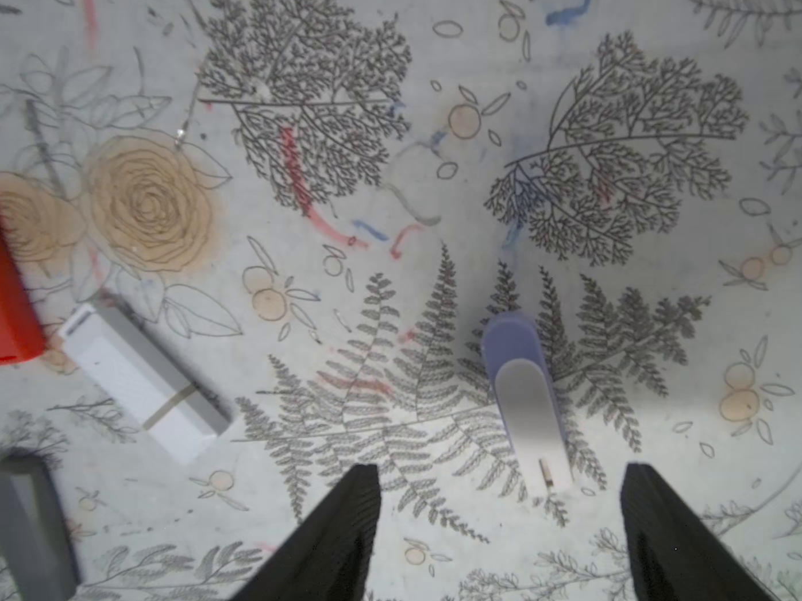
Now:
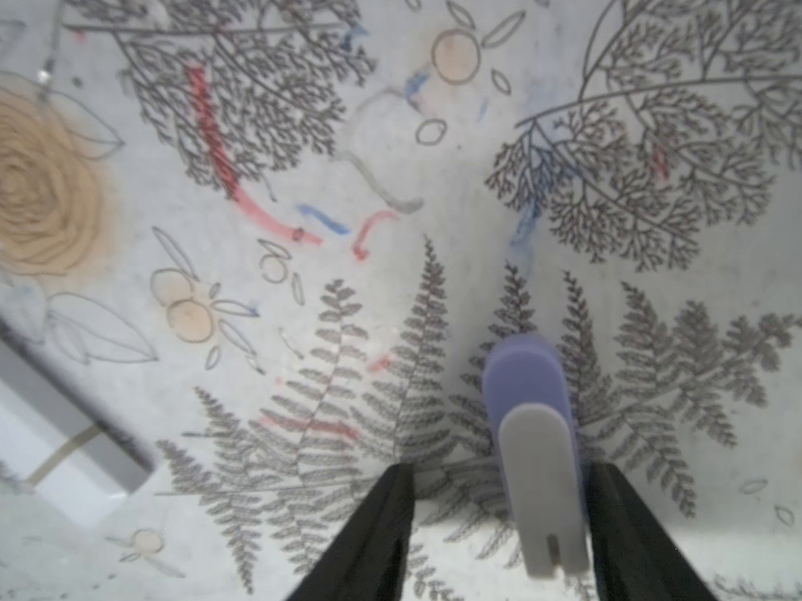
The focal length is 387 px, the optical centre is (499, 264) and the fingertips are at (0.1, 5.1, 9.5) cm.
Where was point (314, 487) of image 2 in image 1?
[354, 432]
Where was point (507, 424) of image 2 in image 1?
[501, 374]
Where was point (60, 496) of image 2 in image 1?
[166, 438]
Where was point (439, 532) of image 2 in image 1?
[449, 468]
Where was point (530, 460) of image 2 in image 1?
[519, 401]
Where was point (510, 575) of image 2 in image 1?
[503, 503]
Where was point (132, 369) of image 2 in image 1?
[222, 342]
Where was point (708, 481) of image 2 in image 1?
[649, 423]
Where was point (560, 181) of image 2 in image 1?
[535, 203]
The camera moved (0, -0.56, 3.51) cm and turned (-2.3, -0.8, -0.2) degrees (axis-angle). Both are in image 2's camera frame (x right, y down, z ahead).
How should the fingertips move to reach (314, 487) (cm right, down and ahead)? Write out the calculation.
In image 1: (354, 432)
Lens distortion: small
With the camera's turn undone = (354, 432) rotated by (2.3, 0.8, 0.2) degrees = (362, 413)
Disparity in y = 413 − 487 = -74 px
Pixels from centre = 413 − 264 = 149 px
Depth = (focal length × move down − pixels from centre × move ahead) / disparity = (387 × (-0.56) − 149 × 3.51) / (-74) = (-216.72 − 522.99) / (-74) = -739.71 / (-74) = 10.0 cm
Right of the camera ≈ -4.8 cm
Down from the camera ≈ 5.4 cm
From the fingertips = (right, down, depth) − fingertips = (-4.8, 5.4, 10.0) − (0.1, 5.1, 9.5) = (-4.9, 0.3, 0.5) cm
Between the fingers? maybe
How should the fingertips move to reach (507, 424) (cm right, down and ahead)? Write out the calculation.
In image 1: (501, 374)
Lens distortion: small
With the camera's turn undone = (501, 374) rotated by (2.3, 0.8, 0.2) degrees = (506, 357)
Disparity in y = 357 − 424 = -67 px
Pixels from centre = 357 − 264 = 93 px
Depth = (focal length × move down − pixels from centre × move ahead) / disparity = (387 × (-0.56) − 93 × 3.51) / (-67) = (-216.72 − 326.43) / (-67) = -543.15 / (-67) = 8.1 cm
Right of the camera ≈ 0.2 cm
Down from the camera ≈ 3.1 cm
From the fingertips = (right, down, depth) − fingertips = (0.2, 3.1, 8.1) − (0.1, 5.1, 9.5) = (0.1, -2.0, -1.4) cm
Between the fingers? no
